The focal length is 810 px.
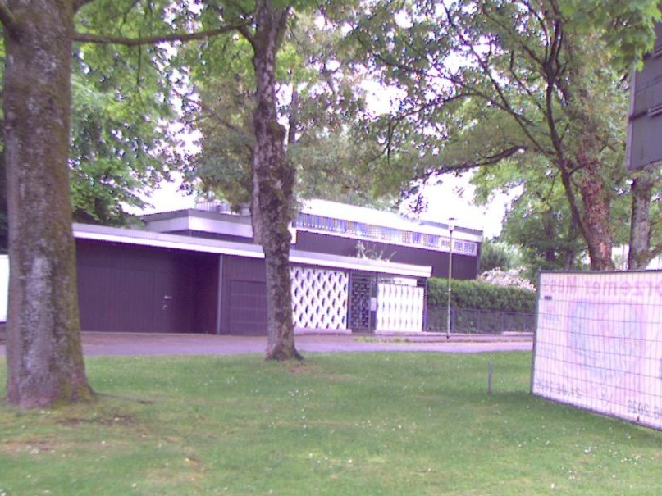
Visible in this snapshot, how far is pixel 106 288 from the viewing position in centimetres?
2885

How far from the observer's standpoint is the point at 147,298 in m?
30.0

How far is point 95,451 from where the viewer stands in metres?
6.46

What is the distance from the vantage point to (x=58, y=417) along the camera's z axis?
732 cm

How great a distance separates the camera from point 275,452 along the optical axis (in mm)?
6803

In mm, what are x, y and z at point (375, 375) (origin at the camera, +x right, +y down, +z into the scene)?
(712, 1988, 12960)

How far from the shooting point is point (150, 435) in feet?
23.2

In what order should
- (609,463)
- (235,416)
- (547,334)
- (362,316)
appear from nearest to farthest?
(609,463), (235,416), (547,334), (362,316)

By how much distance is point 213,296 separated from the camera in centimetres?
3042

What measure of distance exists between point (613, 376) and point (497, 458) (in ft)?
11.9

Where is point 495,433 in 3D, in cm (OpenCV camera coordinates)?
(174, 189, 850)

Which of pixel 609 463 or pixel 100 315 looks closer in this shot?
pixel 609 463

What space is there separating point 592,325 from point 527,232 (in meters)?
39.8

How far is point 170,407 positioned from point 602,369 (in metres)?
5.53

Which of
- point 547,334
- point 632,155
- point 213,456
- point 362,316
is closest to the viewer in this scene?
point 213,456

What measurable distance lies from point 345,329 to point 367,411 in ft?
81.1

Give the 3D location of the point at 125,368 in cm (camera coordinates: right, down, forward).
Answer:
(-322, 184, 1273)

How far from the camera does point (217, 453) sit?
6711 millimetres

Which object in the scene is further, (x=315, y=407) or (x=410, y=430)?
(x=315, y=407)

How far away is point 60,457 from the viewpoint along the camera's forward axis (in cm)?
621

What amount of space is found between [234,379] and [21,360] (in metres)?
4.55

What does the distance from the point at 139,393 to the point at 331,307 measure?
24479 mm

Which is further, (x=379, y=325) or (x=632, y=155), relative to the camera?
(x=379, y=325)
